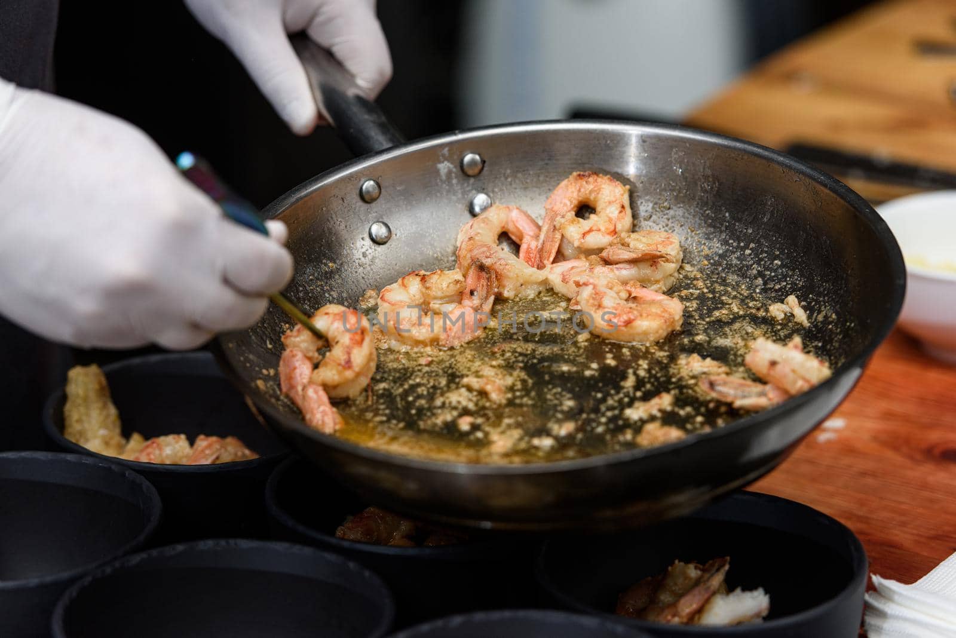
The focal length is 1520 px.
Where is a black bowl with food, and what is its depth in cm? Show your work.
Position in the image: (411, 552)
Opposite edges: (266, 493), (532, 600)
Size in pixels = √((532 - 266)² + (600 - 493)²) = 287 px
Actual size ≈ 11.2 cm
Distance = focal length · actual size / size in pixels = 1520 · 11.2 / 287 = 59.3 cm
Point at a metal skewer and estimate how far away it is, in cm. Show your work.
Position in the image: (237, 216)
Opposite edges: (187, 151), (319, 338)
Size in pixels = √((319 - 187)² + (338 - 151)²) = 229 px
Actual size ≈ 8.4 cm
Distance = focal length · actual size / size in pixels = 1520 · 8.4 / 229 = 55.8 cm
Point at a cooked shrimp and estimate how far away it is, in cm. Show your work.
Position in the image: (331, 367)
Opposite edges: (305, 420), (350, 309)
Size in pixels = √((350 - 305)² + (420 - 309)²) = 120 px
Actual size ≈ 4.9 cm
Distance = focal length · actual size / size in pixels = 1520 · 4.9 / 120 = 62.1 cm
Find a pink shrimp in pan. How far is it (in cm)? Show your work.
Position in the image: (772, 371)
Opposite edges: (705, 392), (825, 362)
Size in pixels = √((825 - 705)² + (392 - 362)²) = 124 px
Actual size ≈ 4.8 cm
Distance = focal length · actual size / size in pixels = 1520 · 4.8 / 124 = 58.8 cm
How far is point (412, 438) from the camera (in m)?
0.595
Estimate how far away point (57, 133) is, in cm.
56.2
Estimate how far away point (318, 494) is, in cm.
64.9
